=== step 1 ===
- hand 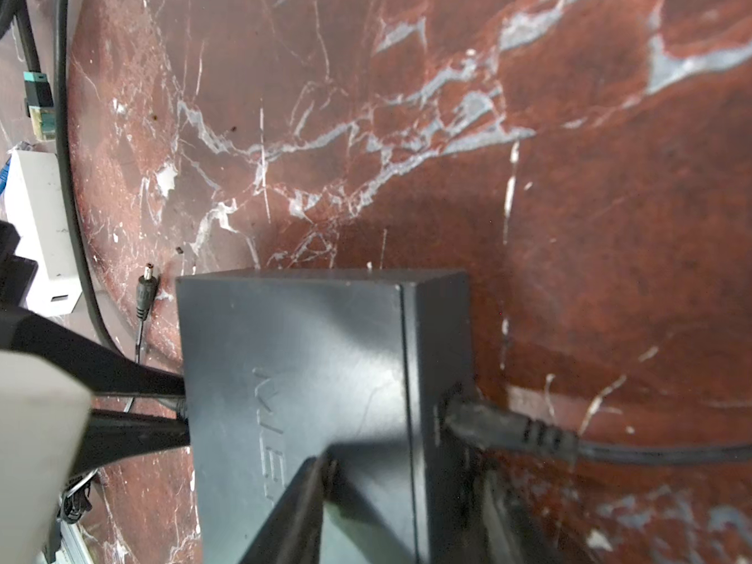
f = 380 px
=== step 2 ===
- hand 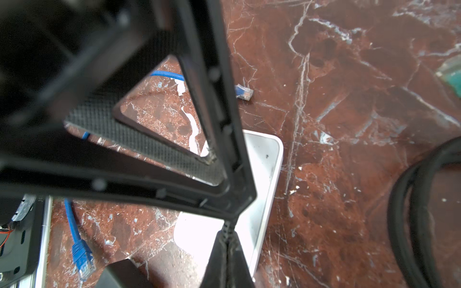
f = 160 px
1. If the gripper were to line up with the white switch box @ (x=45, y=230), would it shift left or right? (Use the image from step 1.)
left
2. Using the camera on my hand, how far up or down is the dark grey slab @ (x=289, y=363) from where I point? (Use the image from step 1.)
up by 21mm
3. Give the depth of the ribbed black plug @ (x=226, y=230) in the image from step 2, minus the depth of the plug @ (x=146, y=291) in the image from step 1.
-110mm
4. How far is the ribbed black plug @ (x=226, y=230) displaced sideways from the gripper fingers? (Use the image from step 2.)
right by 2mm
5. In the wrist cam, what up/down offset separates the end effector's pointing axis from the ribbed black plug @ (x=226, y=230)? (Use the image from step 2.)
up by 10mm
